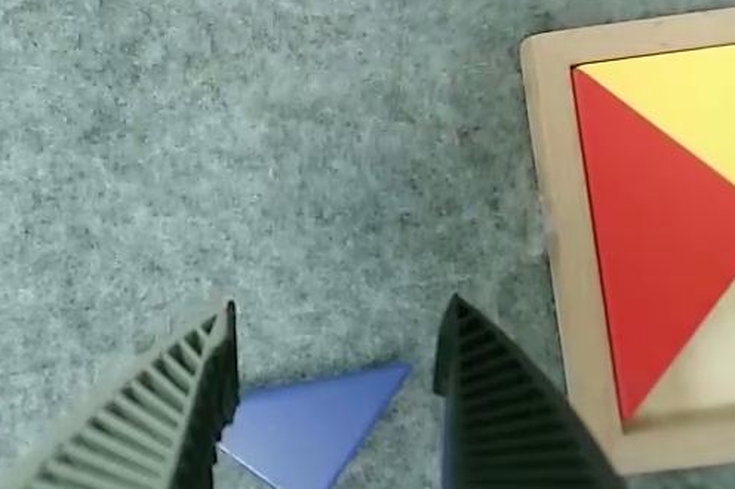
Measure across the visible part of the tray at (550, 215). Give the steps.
Physical size ≈ 12.3 cm
Edges: (653, 20), (710, 465)
Size in pixels = √((710 − 653)² + (465 − 20)²) = 449 px
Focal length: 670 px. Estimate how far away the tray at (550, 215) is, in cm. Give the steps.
Distance = focal length × physical size / size in pixels = 670 × 12.3 / 449 = 18.4 cm
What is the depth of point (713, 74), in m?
0.185
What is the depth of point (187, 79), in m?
0.197
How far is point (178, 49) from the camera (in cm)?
19.8
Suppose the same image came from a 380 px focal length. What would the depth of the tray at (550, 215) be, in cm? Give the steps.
Distance = focal length × physical size / size in pixels = 380 × 12.3 / 449 = 10.4 cm
